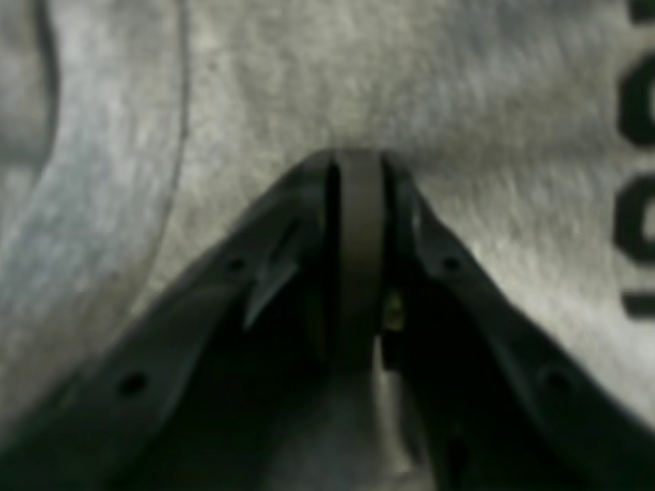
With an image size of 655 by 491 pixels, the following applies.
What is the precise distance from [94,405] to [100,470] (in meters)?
0.010

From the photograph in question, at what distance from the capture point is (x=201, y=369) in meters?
0.066

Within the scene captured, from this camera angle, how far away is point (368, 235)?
96 millimetres

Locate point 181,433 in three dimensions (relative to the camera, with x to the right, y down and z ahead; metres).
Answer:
(-0.017, 0.022, 0.063)

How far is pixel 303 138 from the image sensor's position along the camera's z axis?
0.417ft

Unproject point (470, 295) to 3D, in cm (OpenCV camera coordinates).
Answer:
(2.1, 0.7, 7.6)

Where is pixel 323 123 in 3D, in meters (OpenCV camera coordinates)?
(-0.001, -0.031, 0.127)

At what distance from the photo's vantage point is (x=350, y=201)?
0.096 m

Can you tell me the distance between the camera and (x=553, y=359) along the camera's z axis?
66 mm

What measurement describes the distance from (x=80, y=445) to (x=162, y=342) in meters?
0.016

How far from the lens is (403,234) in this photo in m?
0.091

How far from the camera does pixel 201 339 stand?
0.069 meters

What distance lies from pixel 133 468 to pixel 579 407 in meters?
0.049

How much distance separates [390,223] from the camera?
96 mm

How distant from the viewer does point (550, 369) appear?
0.064 metres
